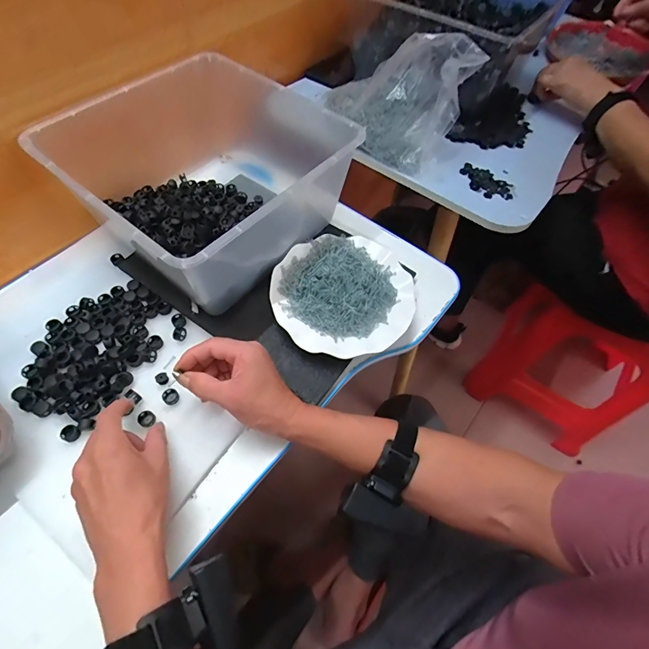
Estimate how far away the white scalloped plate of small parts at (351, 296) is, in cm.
48.1
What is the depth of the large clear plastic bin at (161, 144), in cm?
52.2
